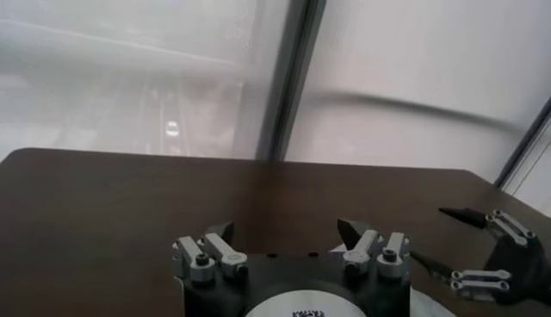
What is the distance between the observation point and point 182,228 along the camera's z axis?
47.1 cm

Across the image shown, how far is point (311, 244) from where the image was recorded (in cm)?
51.1

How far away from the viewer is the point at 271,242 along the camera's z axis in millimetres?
491
